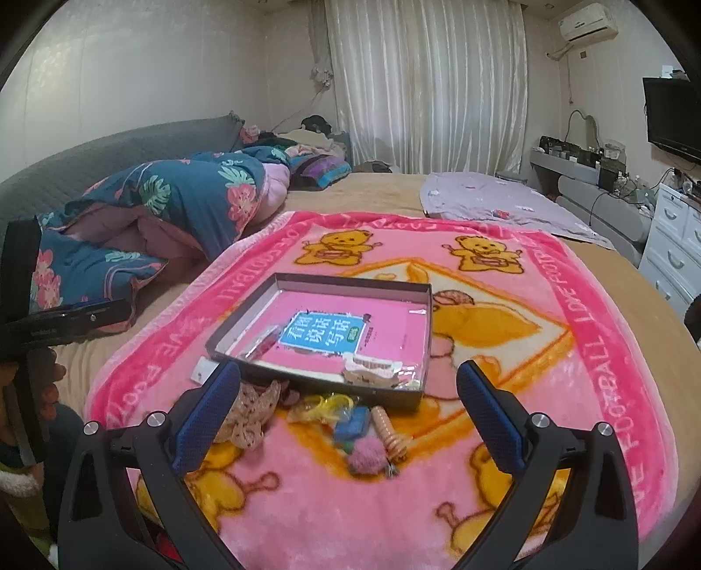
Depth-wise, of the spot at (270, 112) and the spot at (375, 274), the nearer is the spot at (375, 274).
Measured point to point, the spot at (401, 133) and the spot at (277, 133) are 1.29 metres apart.
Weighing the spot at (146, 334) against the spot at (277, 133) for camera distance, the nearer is the spot at (146, 334).
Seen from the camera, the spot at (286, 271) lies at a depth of 0.60 metres.
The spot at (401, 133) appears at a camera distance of 2.39 metres.
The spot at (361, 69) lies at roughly 2.08 metres from the camera.
